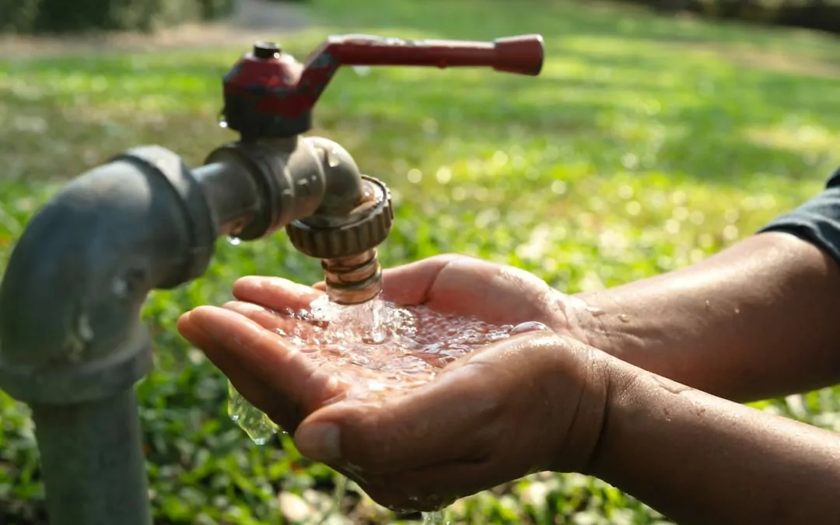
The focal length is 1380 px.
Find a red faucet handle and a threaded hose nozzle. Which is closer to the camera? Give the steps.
Red faucet handle: at (299, 85), depth: about 47.9 cm
Threaded hose nozzle: at (353, 277), depth: about 55.3 cm
Depths: 47.9 < 55.3
Closer: red faucet handle
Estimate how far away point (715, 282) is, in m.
0.67
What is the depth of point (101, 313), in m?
0.41
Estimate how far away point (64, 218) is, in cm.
41.1
